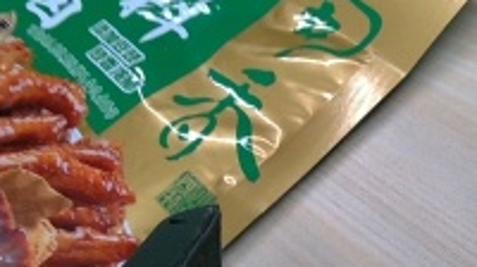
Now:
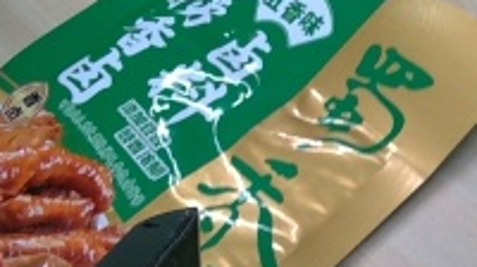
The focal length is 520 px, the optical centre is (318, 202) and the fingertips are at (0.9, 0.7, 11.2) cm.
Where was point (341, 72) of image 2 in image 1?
out of view
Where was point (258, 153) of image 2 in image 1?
[235, 64]
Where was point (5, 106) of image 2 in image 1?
out of view
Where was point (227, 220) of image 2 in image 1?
[205, 128]
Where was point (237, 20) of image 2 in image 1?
out of view
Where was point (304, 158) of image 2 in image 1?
[281, 66]
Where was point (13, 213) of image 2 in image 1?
out of view
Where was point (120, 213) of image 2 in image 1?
[93, 126]
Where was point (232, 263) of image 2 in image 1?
[211, 169]
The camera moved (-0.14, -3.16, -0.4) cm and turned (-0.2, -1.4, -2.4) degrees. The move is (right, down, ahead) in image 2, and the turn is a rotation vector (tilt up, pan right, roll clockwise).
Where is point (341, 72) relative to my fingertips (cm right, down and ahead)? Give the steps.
Same point in image 1: out of view, so can't triangulate
Depth ≈ 18.7 cm
Right of the camera = (x - centre x) · depth / focal length = (341 - 318) · 18.7 / 520 = 0.8 cm
Down from the camera = (y - centre y) · depth / focal length = (72 - 202) · 18.7 / 520 = -4.7 cm
Offset = (right, down, depth) - fingertips = (0.8, -4.7, 18.7) - (0.9, 0.7, 11.2) = (-0.1, -5.4, 7.5) cm
Between the fingers? no
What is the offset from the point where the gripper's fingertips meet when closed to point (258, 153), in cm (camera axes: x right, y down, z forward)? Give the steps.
Same point in image 1: (235, 64)
Lens distortion: small
Without the rotation = (235, 64) rotated by (0.2, 1.4, 2.4) degrees = (254, 59)
Disparity in y = 59 - 153 = -94 px
Pixels from centre = 59 - 202 = -143 px
Depth = (focal length · move down - pixels from centre · move ahead) / disparity = (520 · (-3.16) - (-143) · (-0.4)) / (-94) = (-1643.2 - 57.2) / (-94) = -1700.4 / (-94) = 18.1 cm
Right of the camera = (x - centre x) · depth / focal length = (258 - 318) · 18.1 / 520 = -2.1 cm
Down from the camera = (y - centre y) · depth / focal length = (153 - 202) · 18.1 / 520 = -1.7 cm
Offset = (right, down, depth) - fingertips = (-2.1, -1.7, 18.1) - (0.9, 0.7, 11.2) = (-3.0, -2.4, 6.9) cm
Between the fingers? no
